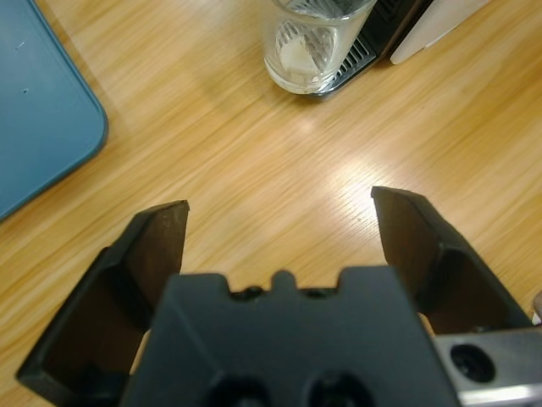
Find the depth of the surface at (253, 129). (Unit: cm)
Close to 23 cm.

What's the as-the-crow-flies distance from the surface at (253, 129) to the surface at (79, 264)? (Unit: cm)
That's roughly 20 cm.

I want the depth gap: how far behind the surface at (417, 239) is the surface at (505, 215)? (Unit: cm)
Something like 16 cm.

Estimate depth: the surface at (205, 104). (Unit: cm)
Looks like 23 cm.

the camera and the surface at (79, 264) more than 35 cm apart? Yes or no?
no

